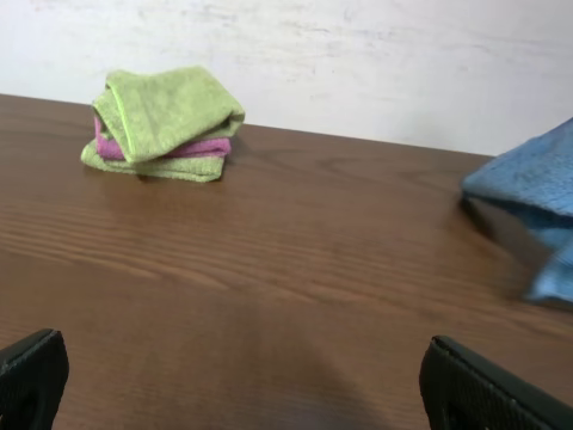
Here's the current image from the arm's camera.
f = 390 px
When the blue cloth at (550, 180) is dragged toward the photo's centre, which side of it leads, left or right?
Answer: left
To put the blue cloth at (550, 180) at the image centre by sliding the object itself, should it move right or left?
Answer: left
